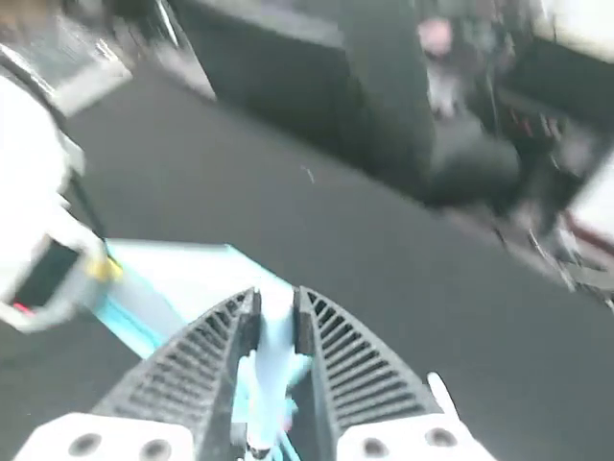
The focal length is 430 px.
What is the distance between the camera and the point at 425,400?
0.083m

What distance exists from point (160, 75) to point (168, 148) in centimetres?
17.8

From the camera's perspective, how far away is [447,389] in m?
0.367

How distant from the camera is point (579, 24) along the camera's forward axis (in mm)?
1264

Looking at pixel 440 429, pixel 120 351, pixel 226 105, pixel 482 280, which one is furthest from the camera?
pixel 226 105

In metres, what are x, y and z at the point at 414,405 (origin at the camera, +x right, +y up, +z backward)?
(0.021, -0.034, -0.082)

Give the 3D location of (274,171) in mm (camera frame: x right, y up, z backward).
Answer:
(-33, 68, -534)

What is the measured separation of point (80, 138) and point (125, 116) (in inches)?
2.67

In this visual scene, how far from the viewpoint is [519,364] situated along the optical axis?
0.392m

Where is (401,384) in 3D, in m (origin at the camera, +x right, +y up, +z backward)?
(0.020, -0.032, -0.089)

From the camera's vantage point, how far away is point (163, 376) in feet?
0.288

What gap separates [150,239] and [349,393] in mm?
385

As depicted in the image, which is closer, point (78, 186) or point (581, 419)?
point (581, 419)

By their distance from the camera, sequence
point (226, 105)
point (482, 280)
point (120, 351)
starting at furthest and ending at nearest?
point (226, 105) → point (482, 280) → point (120, 351)

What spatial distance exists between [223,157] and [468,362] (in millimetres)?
354

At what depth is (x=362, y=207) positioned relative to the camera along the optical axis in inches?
20.00

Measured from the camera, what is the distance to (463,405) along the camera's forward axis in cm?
35.9

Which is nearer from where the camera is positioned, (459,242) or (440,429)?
(440,429)

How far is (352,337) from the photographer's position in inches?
4.06

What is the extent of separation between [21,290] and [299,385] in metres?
0.231

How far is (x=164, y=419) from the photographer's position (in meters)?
0.078

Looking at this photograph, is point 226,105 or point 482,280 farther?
point 226,105

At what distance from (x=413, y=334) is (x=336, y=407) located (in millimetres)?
336
